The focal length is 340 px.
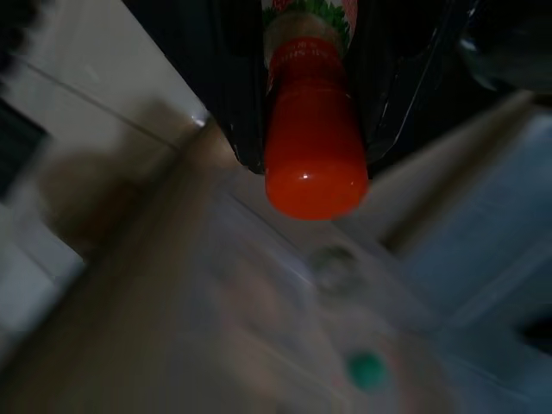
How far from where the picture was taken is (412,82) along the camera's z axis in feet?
0.215

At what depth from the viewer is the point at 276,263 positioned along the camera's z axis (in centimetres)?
42.4

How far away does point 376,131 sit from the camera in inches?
2.97

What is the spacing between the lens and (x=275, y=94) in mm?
82

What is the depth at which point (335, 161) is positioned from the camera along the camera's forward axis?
0.068 m

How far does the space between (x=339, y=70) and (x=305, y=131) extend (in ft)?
0.075

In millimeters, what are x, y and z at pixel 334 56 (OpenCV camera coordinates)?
(15, -39, 86)

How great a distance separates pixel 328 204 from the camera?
0.074 metres

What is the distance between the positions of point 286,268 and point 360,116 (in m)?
0.359

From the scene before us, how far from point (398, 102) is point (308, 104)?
1.9 centimetres

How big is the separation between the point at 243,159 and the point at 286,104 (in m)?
0.017

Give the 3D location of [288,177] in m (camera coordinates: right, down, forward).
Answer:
(0.003, -0.007, 0.069)

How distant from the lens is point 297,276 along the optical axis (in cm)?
42.0

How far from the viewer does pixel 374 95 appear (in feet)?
0.234

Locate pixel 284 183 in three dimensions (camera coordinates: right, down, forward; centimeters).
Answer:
(0.2, -0.6, 7.0)

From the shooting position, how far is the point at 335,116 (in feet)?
0.240
